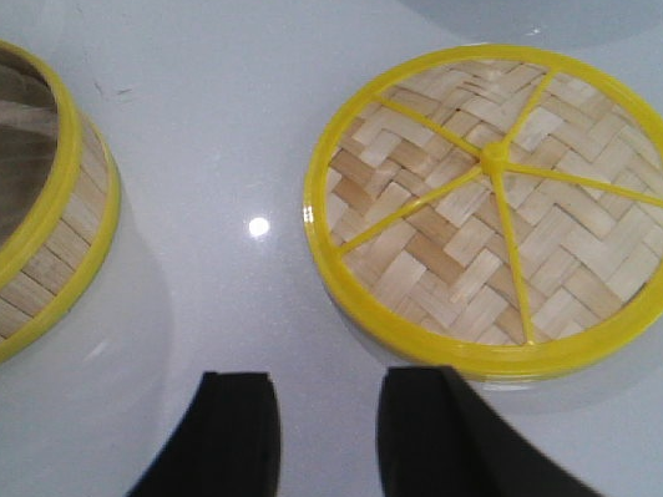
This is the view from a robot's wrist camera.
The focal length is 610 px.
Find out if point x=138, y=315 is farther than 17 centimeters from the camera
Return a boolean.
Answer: True
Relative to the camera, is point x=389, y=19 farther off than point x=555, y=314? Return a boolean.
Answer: True
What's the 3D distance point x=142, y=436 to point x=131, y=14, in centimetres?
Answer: About 33.8 centimeters.
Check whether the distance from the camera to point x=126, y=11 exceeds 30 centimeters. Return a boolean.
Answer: True
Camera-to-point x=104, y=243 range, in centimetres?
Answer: About 38.3 centimeters.
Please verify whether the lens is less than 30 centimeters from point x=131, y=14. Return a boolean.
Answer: False
